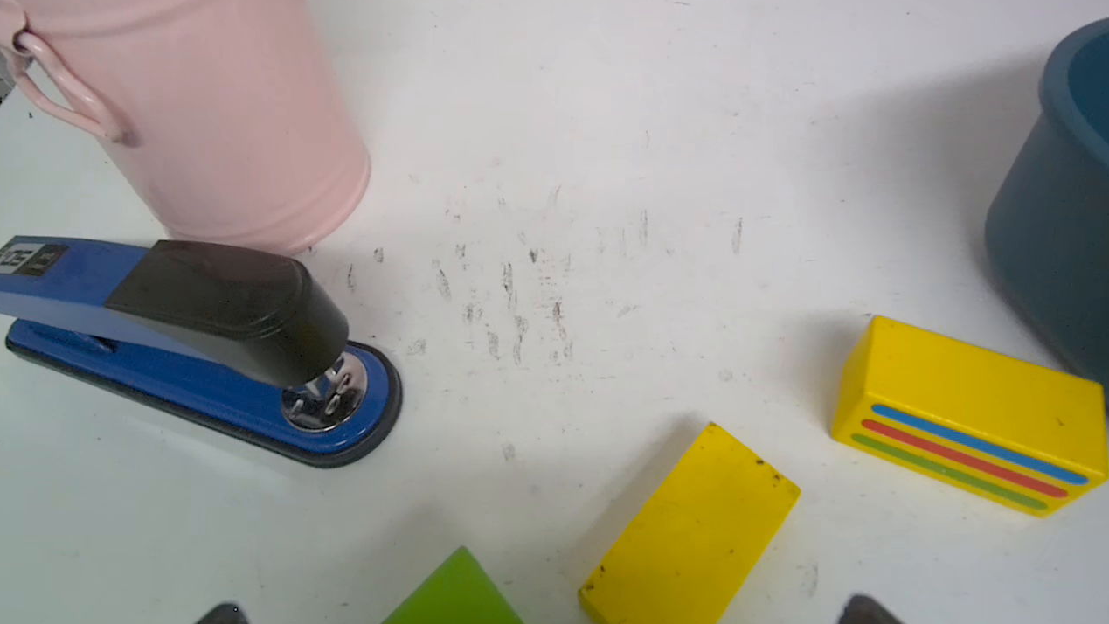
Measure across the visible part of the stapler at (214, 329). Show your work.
True size ~ 15.1 cm
Edges: (2, 249), (401, 399)
Apparent size = sqrt((401 - 2)**2 + (399 - 249)**2) = 426 px
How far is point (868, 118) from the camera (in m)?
0.268
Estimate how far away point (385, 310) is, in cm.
22.4
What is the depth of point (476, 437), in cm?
19.2
